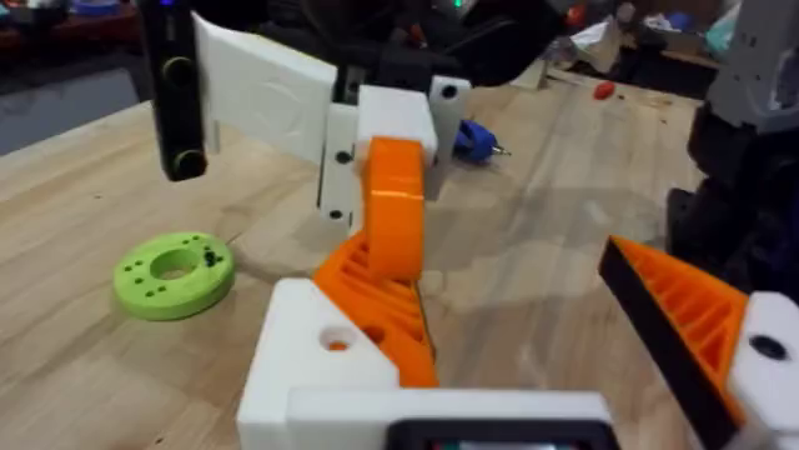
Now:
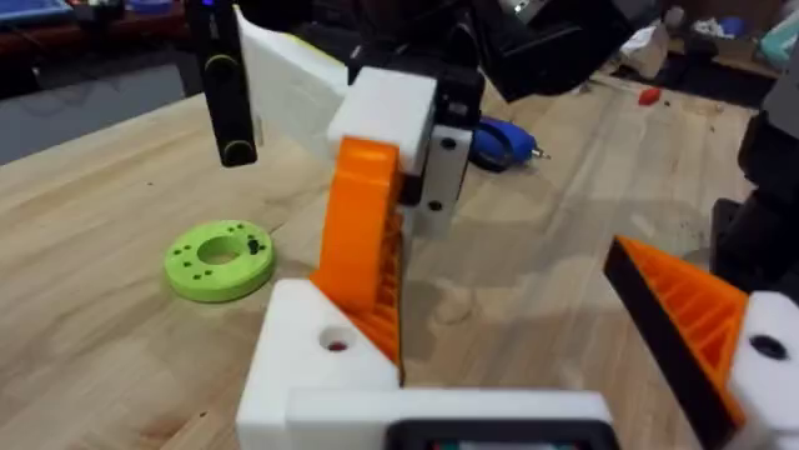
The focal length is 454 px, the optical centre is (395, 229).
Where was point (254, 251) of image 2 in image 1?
[211, 263]
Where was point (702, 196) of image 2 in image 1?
[656, 187]
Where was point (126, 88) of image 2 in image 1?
[74, 95]
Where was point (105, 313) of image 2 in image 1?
[50, 337]
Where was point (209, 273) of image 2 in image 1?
[162, 289]
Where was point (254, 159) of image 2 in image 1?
[203, 169]
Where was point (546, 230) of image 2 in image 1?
[508, 227]
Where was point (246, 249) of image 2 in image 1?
[202, 261]
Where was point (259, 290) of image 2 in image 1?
[217, 304]
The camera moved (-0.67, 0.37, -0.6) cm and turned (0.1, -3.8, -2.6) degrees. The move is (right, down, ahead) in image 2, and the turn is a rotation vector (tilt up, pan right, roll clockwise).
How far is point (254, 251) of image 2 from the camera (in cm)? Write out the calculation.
Same point in image 1: (211, 263)
Lens distortion: small
Corrected for the turn = (211, 263) rotated by (-0.1, 3.8, 2.6) degrees = (244, 255)
Shift in x = 244 - 254 = -10 px
Pixels from centre = 244 - 395 = -151 px
Depth = (focal length * move right - pixels from centre * move ahead) / shift = (454 * (-0.67) - (-151) * (-0.6)) / (-10) = (-304.18 - 90.6) / (-10) = -394.78 / (-10) = 39.5 cm
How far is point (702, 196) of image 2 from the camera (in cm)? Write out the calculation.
Same point in image 1: (656, 187)
Lens distortion: small
Corrected for the turn = (656, 187) rotated by (-0.1, 3.8, 2.6) degrees = (699, 199)
Shift in x = 699 - 702 = -3 px, too small to triangulate
Depth: about 55.5 cm
